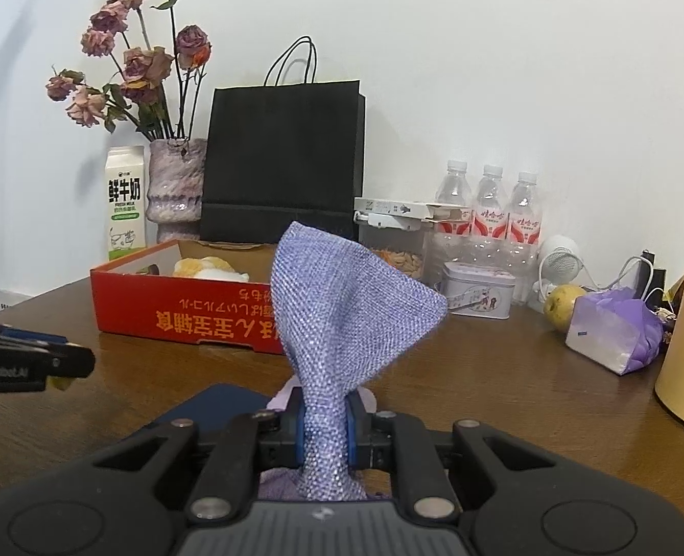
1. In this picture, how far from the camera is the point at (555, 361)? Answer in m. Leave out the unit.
0.391
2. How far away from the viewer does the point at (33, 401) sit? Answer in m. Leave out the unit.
0.223
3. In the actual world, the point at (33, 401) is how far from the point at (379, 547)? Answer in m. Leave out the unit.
0.320
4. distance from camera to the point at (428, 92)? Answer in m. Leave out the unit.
0.602
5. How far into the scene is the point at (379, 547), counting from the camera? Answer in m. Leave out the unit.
0.044
